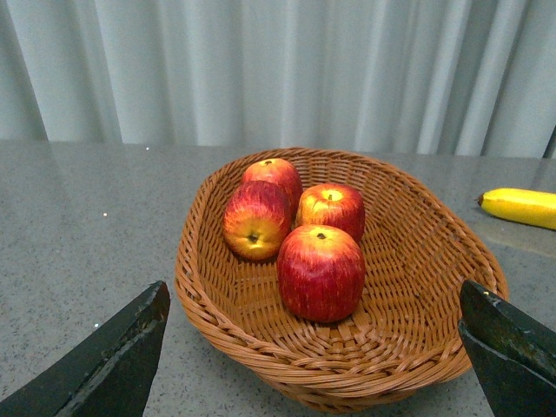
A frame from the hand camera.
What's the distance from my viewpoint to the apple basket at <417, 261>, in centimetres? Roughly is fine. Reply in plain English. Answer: Somewhere near 32 cm.
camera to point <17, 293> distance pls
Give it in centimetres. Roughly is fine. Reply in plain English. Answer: The depth is 31 cm.
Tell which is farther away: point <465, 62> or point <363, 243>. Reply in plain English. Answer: Point <465, 62> is farther.
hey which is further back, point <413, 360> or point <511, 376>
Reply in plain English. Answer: Probably point <413, 360>.
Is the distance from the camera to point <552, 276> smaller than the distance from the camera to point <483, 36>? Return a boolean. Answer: True
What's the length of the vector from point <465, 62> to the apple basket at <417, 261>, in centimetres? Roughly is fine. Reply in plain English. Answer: 45 cm
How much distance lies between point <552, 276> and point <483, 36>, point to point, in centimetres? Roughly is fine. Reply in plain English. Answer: 43 cm
